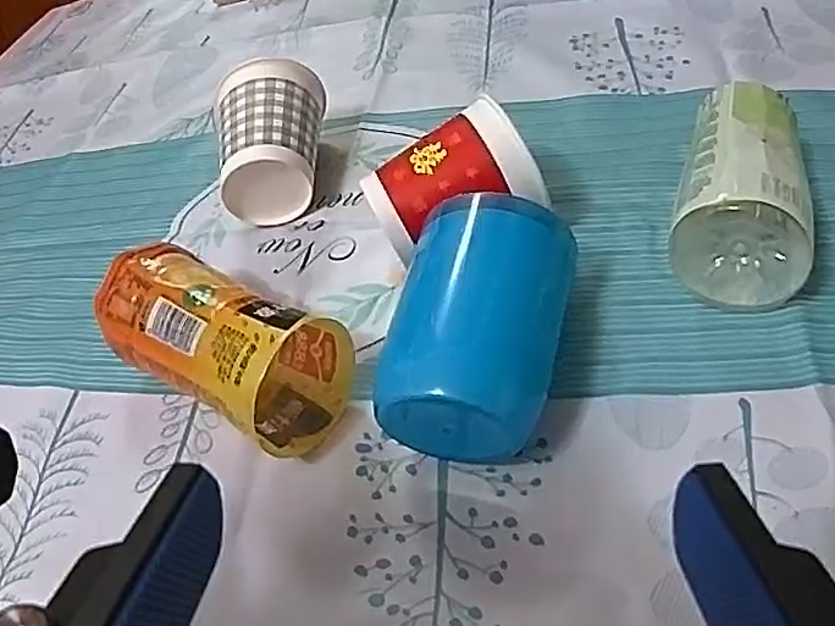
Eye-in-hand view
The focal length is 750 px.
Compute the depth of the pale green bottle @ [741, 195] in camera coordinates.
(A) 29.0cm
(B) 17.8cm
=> (A)
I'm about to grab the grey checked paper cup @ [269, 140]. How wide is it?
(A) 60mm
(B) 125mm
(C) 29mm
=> (A)
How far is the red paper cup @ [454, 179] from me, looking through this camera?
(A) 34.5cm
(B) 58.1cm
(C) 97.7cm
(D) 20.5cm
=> (A)
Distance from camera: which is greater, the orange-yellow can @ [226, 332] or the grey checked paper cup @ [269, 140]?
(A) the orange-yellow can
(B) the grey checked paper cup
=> (B)
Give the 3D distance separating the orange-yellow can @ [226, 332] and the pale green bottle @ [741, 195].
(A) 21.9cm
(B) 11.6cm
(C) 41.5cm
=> (A)
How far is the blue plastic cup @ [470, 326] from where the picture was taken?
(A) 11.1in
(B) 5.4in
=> (A)
